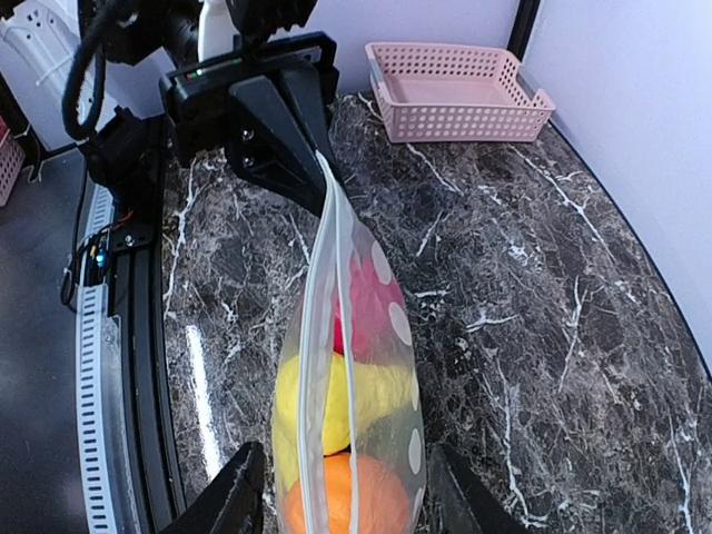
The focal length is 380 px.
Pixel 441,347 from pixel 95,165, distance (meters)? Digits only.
0.470
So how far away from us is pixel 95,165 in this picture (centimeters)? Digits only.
39.2
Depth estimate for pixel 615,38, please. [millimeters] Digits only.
440
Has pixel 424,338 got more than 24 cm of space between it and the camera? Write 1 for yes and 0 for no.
1
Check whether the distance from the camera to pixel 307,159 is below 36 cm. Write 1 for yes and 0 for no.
1
